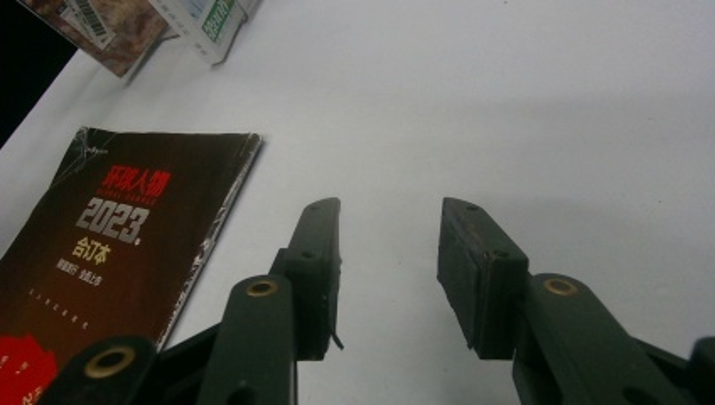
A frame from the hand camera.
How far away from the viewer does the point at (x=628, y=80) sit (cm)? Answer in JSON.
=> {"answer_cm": 14.0}
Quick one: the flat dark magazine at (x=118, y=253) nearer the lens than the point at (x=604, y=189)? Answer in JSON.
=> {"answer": false}
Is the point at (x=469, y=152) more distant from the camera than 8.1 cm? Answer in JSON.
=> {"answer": true}
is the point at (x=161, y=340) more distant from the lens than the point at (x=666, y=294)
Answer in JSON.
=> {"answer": true}
